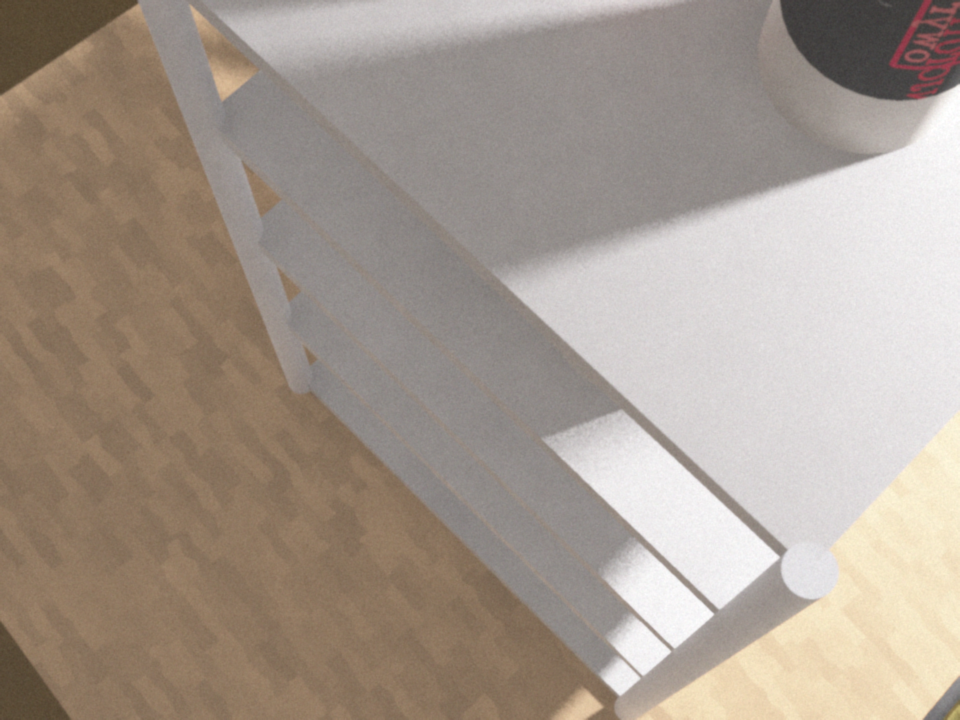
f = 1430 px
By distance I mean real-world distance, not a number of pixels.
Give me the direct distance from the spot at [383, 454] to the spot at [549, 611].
164 mm

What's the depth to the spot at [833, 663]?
1011 mm

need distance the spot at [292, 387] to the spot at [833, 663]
437 mm

